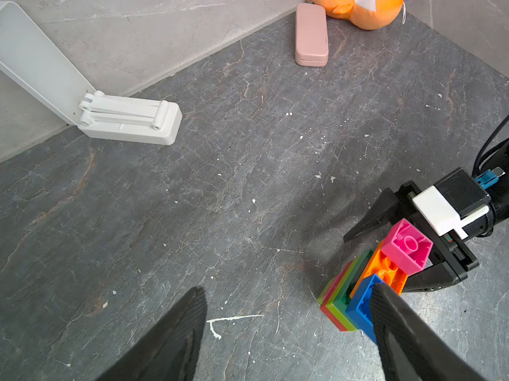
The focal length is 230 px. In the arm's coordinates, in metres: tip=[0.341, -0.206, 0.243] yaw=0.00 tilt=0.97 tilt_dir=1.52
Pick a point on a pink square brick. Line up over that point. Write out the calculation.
Pink square brick: at (406, 246)
Going straight down, the gripper lands at: (275, 304)
Gap right in the image: about 0.112 m
Gap up in the image: about 0.042 m
Image right, in the arm's axes = (cos(yaw), sin(yaw)) = (cos(0.00), sin(0.00)) = (1.000, 0.000)
Image up, in the arm's axes = (-sin(yaw), cos(yaw)) = (0.000, 1.000)
Move = gap right * image right + gap up * image up = 0.112 * (1.000, 0.000) + 0.042 * (0.000, 1.000) = (0.112, 0.042) m
Target = tip + move = (0.341, -0.206) + (0.112, 0.042) = (0.453, -0.164) m
Distance to move = sqrt(0.112^2 + 0.042^2) = 0.120 m
Already lined up (within 0.02 m)? 0.120 >= 0.02, so no
